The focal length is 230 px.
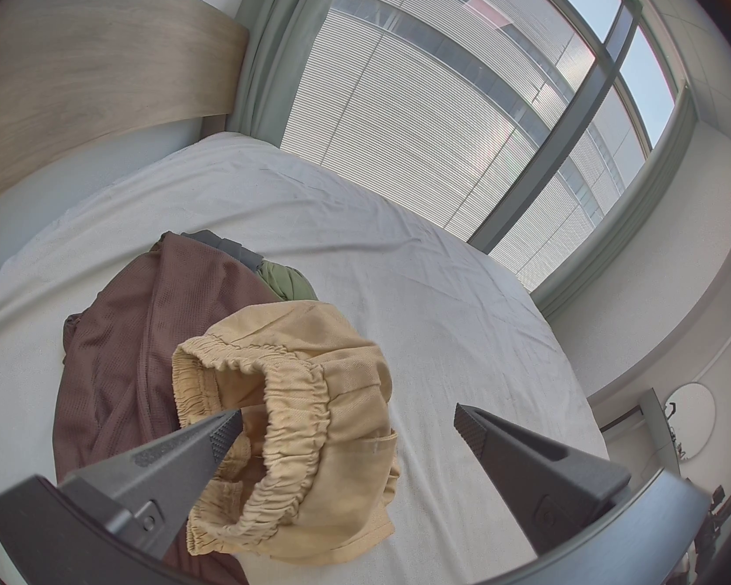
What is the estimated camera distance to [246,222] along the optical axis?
0.421 m

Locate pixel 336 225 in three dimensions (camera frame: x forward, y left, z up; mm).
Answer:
(598, 77, 182)

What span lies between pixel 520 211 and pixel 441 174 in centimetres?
55.4

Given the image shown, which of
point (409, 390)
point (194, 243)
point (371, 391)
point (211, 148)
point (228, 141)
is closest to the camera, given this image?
point (371, 391)

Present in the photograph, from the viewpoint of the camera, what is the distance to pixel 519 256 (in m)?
1.455

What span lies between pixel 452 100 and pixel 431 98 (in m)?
0.114

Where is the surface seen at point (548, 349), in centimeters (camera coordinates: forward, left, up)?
(86.5, -84.5, -25.4)

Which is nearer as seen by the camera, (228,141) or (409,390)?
(409,390)

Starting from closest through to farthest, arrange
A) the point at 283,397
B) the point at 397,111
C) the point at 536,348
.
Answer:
the point at 283,397 < the point at 536,348 < the point at 397,111

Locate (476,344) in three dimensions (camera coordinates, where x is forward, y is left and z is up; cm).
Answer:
(55.0, -28.9, -13.2)

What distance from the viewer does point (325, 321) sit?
15.2 cm

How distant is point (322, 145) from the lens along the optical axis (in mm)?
1008

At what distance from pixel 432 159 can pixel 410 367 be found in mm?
1157

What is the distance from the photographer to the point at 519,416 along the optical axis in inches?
17.43

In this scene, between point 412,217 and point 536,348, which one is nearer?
point 536,348

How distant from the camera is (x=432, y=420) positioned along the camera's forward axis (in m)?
0.334

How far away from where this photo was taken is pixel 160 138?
42.9 cm

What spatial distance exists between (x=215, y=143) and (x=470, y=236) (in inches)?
59.91

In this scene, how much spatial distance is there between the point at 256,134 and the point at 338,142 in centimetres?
40.1

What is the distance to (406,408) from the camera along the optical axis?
1.067 ft

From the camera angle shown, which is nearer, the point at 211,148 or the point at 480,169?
the point at 211,148

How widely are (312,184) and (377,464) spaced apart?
82.5 centimetres

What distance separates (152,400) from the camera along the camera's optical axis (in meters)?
0.127
